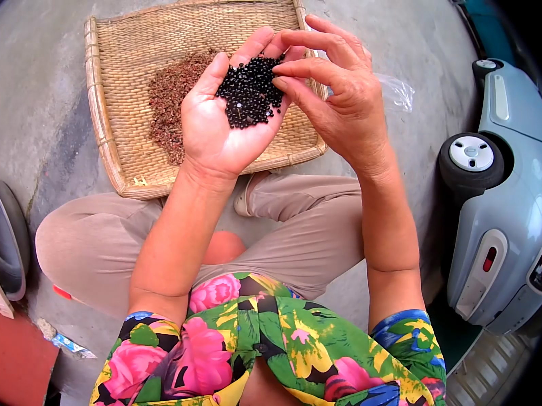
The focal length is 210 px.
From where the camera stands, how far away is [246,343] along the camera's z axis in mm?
178

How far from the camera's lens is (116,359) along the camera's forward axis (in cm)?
11.3

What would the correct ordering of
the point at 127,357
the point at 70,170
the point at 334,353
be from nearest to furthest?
1. the point at 127,357
2. the point at 334,353
3. the point at 70,170

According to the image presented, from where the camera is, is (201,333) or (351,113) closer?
(351,113)

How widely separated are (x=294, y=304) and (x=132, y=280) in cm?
21.5

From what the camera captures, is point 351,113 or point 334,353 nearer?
point 351,113

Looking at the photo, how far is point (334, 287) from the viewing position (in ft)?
3.212

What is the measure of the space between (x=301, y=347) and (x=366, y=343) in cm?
7.5

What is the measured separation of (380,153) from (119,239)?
29.9 centimetres

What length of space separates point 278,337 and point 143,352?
14.0 cm

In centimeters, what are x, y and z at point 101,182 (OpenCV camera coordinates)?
(-49.1, -6.6, 46.0)

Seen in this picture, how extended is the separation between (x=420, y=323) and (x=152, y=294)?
1.100 ft

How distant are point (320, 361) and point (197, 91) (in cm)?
26.8

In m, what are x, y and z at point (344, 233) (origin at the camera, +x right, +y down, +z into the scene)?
(0.113, 0.046, 0.306)

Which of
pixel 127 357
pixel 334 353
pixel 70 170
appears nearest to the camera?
pixel 127 357

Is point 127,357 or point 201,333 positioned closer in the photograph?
point 127,357

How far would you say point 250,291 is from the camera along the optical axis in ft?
1.046

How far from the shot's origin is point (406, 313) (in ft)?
0.615

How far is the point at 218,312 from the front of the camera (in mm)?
233

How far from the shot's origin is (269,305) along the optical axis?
0.791 ft

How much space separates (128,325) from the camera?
0.518ft

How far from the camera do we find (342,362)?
0.159 meters

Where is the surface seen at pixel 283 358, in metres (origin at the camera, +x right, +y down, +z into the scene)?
(0.017, 0.153, 0.165)
